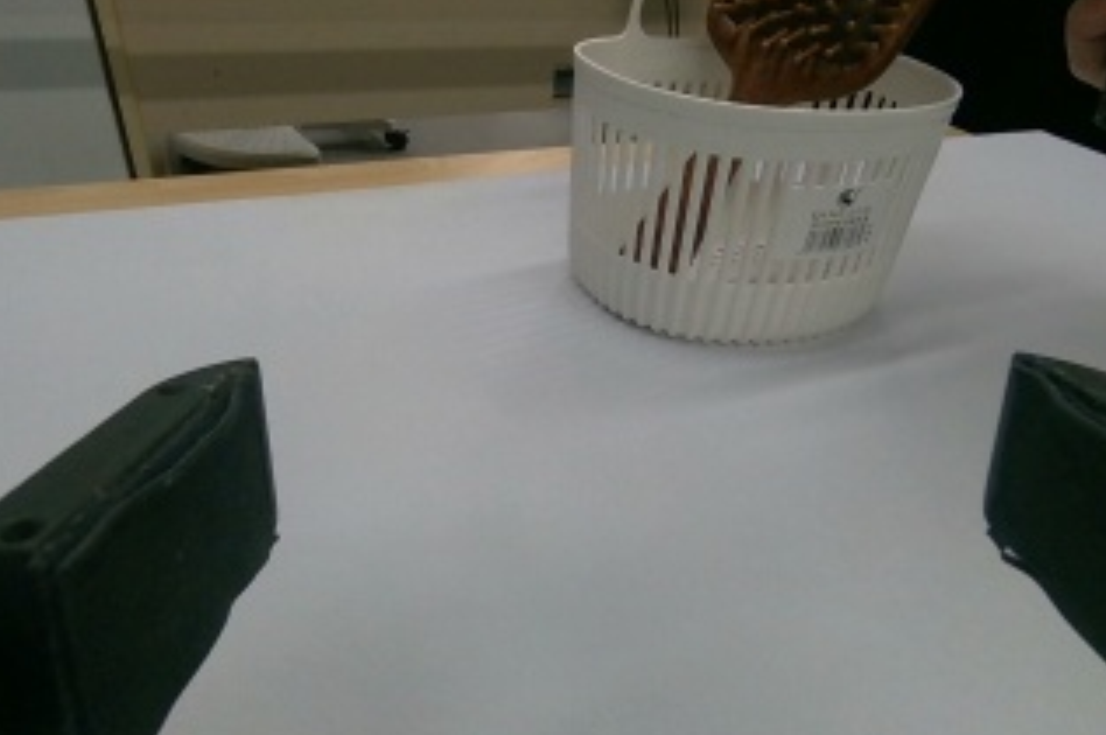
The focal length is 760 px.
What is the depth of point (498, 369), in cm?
29.3
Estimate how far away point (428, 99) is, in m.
1.492
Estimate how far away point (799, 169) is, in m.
0.269
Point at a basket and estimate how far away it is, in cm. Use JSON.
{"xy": [743, 204], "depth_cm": 27.8}
